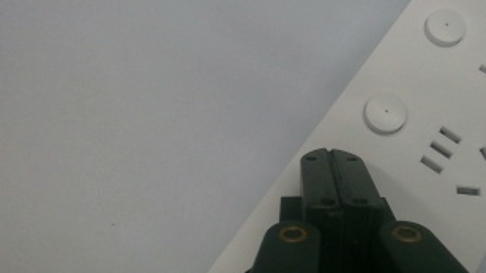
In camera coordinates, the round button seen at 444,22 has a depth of 0.12 meters.
